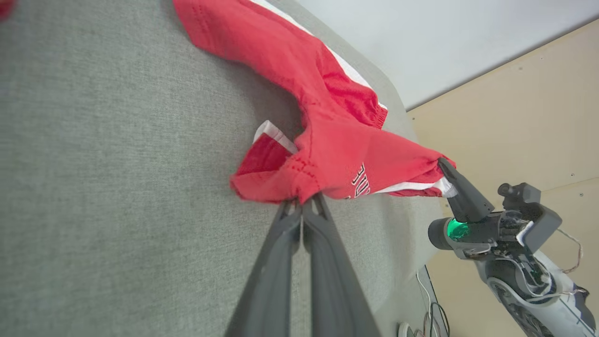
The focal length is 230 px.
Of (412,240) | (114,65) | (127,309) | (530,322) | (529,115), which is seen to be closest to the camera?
(127,309)

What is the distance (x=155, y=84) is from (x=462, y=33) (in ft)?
2.954

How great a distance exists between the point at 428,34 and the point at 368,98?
58.8 cm

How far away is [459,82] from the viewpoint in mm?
1009

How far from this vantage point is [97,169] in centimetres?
11.2

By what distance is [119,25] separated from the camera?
14.0 cm

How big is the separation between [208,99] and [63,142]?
0.090 meters

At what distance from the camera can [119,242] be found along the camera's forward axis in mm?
111

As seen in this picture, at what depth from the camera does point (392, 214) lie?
380mm

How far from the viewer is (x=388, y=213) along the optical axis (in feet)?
1.212

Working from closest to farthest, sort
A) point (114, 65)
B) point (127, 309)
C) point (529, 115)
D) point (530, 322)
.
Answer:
1. point (127, 309)
2. point (114, 65)
3. point (530, 322)
4. point (529, 115)

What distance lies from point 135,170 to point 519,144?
119.2 centimetres

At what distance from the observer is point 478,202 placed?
24.4 cm

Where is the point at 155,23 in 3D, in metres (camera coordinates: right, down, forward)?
(-0.105, -0.101, 0.160)

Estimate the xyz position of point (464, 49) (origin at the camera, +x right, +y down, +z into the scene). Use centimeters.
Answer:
(57.9, -40.1, 78.8)

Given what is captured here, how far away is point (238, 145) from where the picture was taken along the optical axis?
0.180 m

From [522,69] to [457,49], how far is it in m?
0.318

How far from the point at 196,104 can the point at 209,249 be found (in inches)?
3.99

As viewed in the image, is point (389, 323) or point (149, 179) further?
point (389, 323)

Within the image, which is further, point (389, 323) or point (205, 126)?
point (389, 323)

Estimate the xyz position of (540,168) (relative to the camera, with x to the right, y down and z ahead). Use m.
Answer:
(0.888, 0.020, 0.809)

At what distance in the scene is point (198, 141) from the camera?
156mm

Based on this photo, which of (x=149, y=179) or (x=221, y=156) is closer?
(x=149, y=179)
